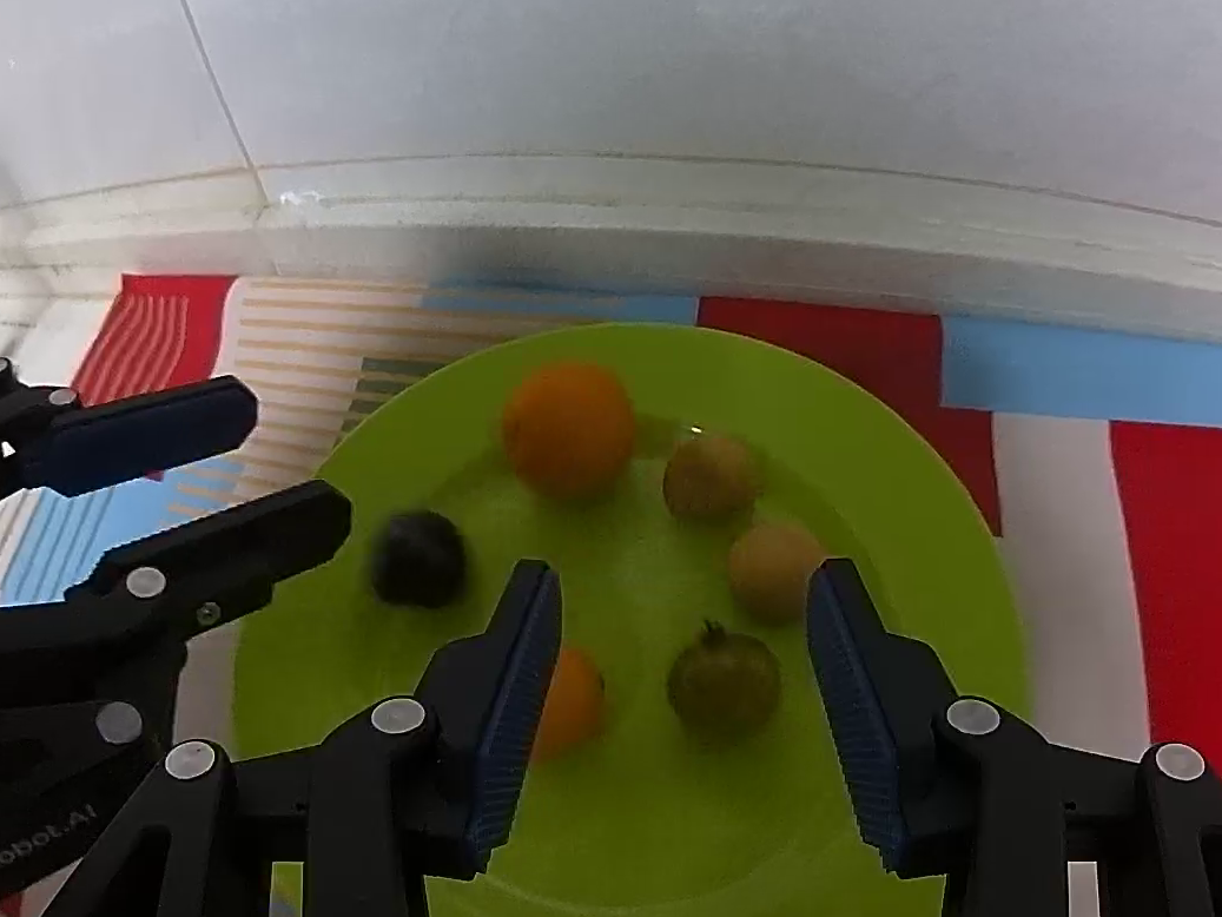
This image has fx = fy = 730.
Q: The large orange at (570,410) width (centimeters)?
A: About 3.8 centimeters.
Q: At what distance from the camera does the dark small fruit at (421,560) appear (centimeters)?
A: 18.3 centimeters or so.
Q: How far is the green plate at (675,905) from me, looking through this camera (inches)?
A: That's 5.7 inches.
